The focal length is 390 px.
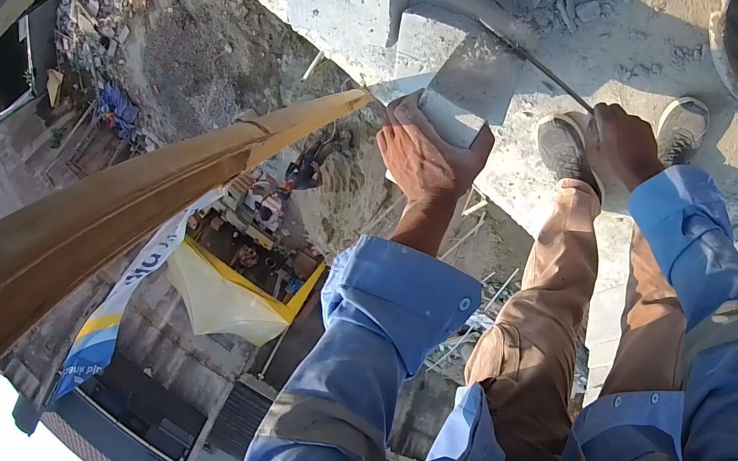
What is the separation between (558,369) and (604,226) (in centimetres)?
53.5

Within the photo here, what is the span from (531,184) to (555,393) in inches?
22.38

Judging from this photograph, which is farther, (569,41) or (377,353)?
(569,41)

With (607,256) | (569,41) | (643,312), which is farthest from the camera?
(607,256)

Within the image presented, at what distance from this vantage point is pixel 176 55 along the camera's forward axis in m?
5.25

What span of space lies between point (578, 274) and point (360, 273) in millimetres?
489

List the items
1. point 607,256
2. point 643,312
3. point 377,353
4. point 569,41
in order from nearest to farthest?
point 377,353
point 643,312
point 569,41
point 607,256

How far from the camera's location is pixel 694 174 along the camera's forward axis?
32.5 centimetres

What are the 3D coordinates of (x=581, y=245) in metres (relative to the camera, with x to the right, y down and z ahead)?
(0.415, 0.032, 0.673)

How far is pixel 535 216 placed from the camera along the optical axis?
3.174 feet

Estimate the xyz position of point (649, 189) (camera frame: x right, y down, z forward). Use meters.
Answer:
(0.329, -0.049, 0.364)

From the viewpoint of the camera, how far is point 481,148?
0.41 m

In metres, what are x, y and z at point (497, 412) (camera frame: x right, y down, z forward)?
(0.180, 0.272, 0.499)

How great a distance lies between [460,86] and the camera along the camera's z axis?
1.252ft

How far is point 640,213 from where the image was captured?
1.266 ft

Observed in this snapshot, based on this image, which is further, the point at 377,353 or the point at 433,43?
the point at 433,43

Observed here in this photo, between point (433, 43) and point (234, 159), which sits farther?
point (433, 43)

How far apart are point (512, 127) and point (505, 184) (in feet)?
0.57

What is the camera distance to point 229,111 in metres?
5.90

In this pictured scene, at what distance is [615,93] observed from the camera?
628 millimetres

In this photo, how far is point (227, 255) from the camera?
8.47m

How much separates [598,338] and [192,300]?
20.128 feet

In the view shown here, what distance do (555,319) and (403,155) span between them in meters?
0.39
